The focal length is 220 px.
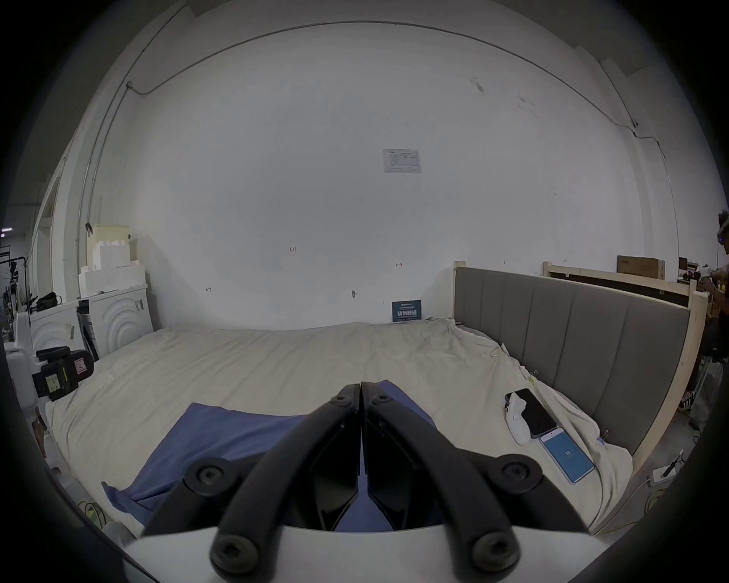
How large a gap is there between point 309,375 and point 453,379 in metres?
0.455

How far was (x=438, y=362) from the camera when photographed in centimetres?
68.4

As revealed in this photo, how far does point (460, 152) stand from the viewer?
111.7 cm

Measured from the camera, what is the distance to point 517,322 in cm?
58.6

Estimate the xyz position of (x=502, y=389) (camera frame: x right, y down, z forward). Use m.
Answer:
(0.374, 0.266, 0.472)

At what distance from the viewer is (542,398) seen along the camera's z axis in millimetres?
378

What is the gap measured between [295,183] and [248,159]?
1.314 ft

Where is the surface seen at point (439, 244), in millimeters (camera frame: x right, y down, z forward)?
(443, -282, 1208)

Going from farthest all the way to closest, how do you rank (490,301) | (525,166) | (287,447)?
1. (525,166)
2. (490,301)
3. (287,447)

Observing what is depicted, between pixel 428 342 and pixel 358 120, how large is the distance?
4.342ft

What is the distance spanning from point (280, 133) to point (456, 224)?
125.2 cm

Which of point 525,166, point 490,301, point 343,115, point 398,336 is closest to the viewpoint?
point 490,301

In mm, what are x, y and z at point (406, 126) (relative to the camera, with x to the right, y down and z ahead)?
(263, -1036, 1083)

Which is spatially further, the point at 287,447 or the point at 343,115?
the point at 343,115

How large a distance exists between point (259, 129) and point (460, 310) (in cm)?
166.8

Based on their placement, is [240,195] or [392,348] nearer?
[392,348]

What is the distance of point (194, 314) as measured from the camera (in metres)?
1.217

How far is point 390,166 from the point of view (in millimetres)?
1129

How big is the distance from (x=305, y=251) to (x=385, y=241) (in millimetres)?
459

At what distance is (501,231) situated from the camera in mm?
1203

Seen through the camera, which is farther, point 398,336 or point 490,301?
point 398,336

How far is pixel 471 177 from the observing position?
1.145 m

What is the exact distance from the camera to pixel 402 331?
1.022 metres
